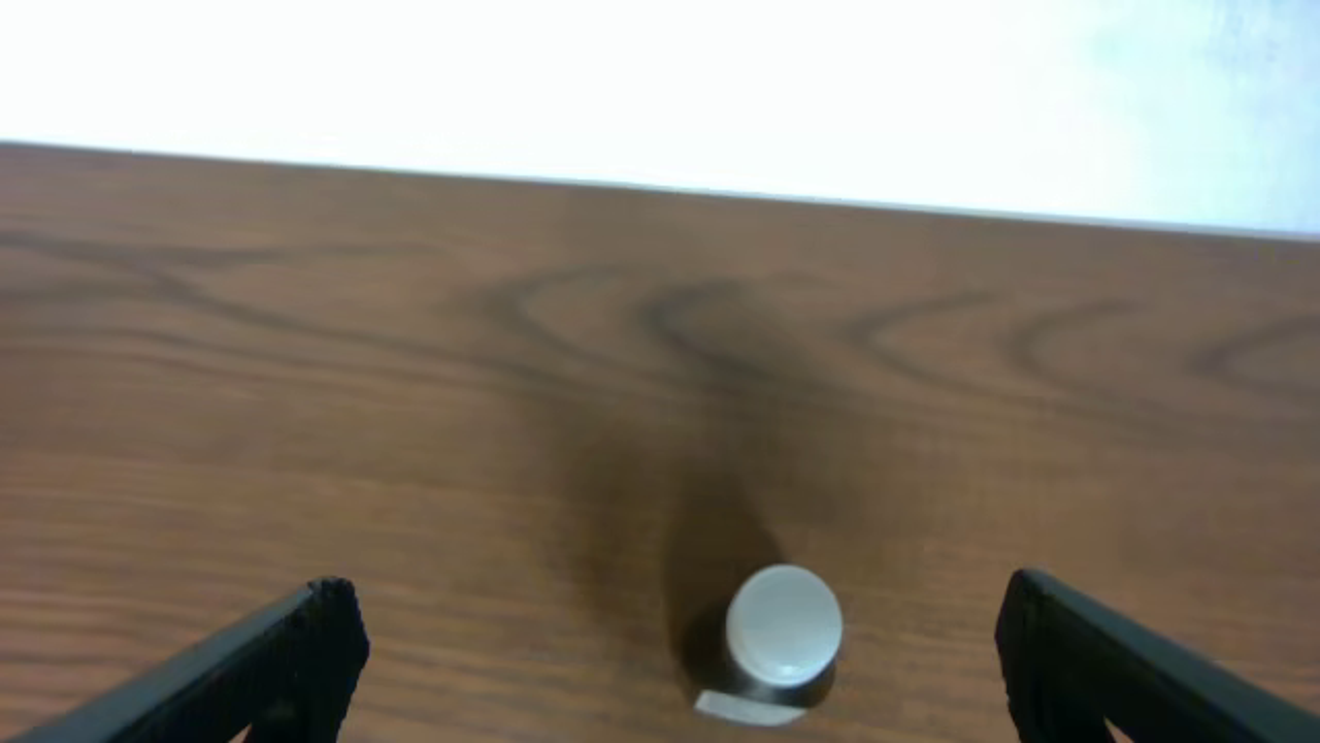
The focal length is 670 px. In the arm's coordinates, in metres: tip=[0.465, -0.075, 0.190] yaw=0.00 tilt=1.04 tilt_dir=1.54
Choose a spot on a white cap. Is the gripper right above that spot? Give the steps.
White cap: at (786, 618)
Where the gripper would land: (630, 738)
Offset right in the picture ~ 0.040 m
Offset up in the picture ~ 0.021 m
Picture right, in the arm's axes = (cos(yaw), sin(yaw)) = (cos(0.00), sin(0.00)) = (1.000, 0.000)
Picture up, in the arm's axes = (-sin(yaw), cos(yaw)) = (0.000, 1.000)
Move = offset right * picture right + offset up * picture up = 0.040 * (1.000, 0.000) + 0.021 * (0.000, 1.000) = (0.040, 0.021) m
Goal = tip + move = (0.465, -0.075) + (0.040, 0.021) = (0.505, -0.054) m
Length of the move = sqrt(0.040**2 + 0.021**2) = 0.045 m
Lined up (within 0.02 m)? 0.045 >= 0.02, so no
